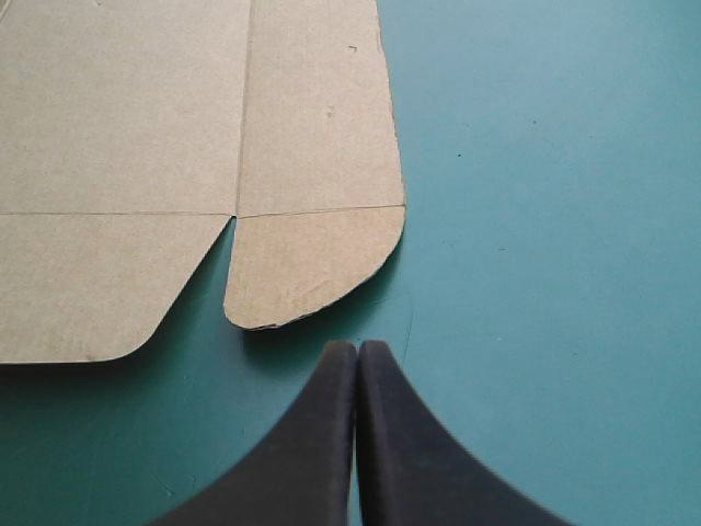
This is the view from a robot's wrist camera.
Estimate the distance from the camera to pixel x=690, y=225. Report lengths in inches. Leave out the unit.
Answer:
11.3
Is pixel x=141, y=156 nearer to the point the photo was taken from than pixel x=606, y=423? (Y/N)
Answer:
N
Given pixel x=398, y=90 and pixel x=368, y=297, return the one farther from the camera.
Answer:
pixel x=398, y=90
Tell me the distance from the camera to pixel x=95, y=273. Report lengths in inches. Leave out the unit.
Answer:
11.0
Find the real distance, not the image one, between pixel x=398, y=90 and pixel x=690, y=225. Report lengths in inches. Leave out the unit.
Answer:
7.5
